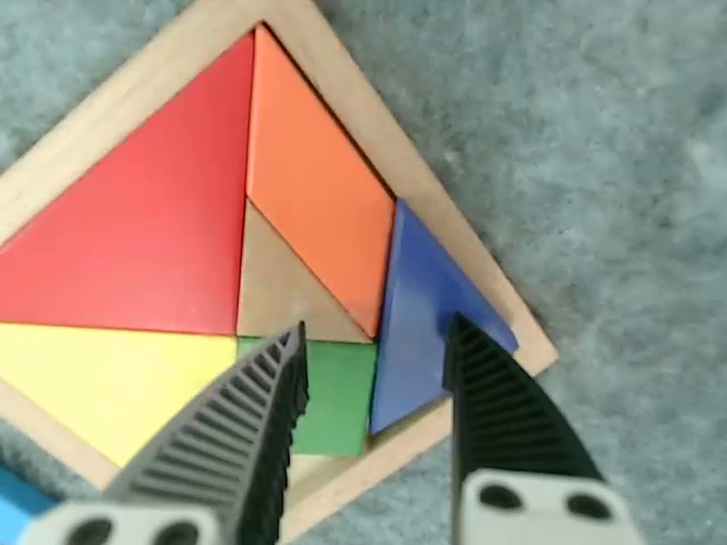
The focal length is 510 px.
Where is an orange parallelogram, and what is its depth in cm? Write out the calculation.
Location: (318, 193)
Opposite edges: (267, 219), (357, 151)
Size in pixels = √((357 - 267)² + (219 - 151)²) = 113 px
True size ≈ 2.5 cm
Depth = focal length × true size / size in pixels = 510 × 2.5 / 113 = 11.3 cm
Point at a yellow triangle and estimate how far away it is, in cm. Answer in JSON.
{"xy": [102, 382], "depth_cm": 12.9}
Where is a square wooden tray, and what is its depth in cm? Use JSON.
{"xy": [125, 99], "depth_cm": 10.5}
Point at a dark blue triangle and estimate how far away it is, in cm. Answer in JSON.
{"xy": [415, 307], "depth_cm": 12.5}
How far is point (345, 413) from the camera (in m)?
0.14
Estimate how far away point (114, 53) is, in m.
0.11
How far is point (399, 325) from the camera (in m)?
0.13
